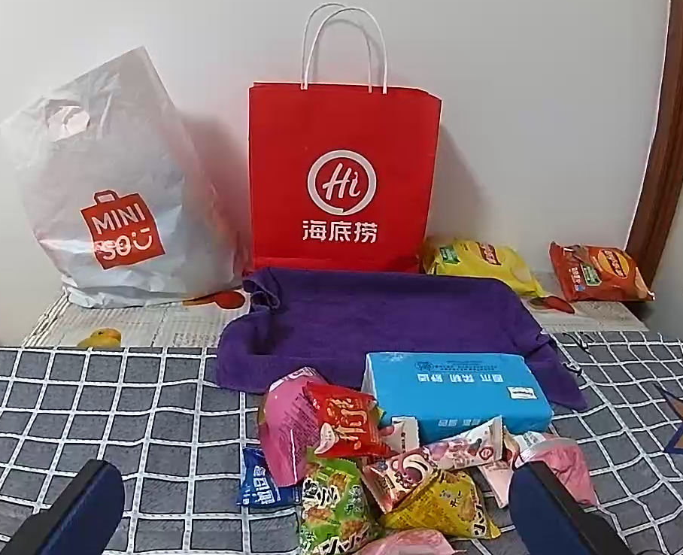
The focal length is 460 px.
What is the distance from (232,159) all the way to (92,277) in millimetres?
254

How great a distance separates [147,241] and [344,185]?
24.8 cm

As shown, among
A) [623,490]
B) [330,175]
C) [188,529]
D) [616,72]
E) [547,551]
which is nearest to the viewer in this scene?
[547,551]

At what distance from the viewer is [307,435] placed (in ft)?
1.08

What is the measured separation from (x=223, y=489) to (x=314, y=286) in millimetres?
327

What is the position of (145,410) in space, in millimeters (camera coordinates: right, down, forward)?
(-182, 121, 389)

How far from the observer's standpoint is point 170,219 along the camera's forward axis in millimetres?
516

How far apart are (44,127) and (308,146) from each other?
31.3cm

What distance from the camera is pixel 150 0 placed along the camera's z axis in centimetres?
50.7

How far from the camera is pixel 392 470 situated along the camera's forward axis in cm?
30.5

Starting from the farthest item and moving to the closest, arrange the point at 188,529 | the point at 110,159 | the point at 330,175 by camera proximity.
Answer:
the point at 330,175 → the point at 110,159 → the point at 188,529

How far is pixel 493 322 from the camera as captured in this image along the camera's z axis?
1.853 ft

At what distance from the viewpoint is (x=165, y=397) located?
406 millimetres

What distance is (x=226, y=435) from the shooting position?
1.235ft

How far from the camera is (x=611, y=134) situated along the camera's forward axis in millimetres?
669

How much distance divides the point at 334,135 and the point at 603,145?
1.573 feet

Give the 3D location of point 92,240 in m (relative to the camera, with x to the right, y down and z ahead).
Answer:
(-0.306, -0.053, 0.515)

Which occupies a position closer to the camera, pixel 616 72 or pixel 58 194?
pixel 58 194

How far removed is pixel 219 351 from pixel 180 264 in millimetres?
158

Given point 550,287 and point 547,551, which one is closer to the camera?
point 547,551

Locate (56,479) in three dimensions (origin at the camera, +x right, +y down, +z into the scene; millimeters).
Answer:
(-234, 160, 300)

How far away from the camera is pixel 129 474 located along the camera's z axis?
1.051 ft

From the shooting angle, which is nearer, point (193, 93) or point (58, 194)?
point (58, 194)
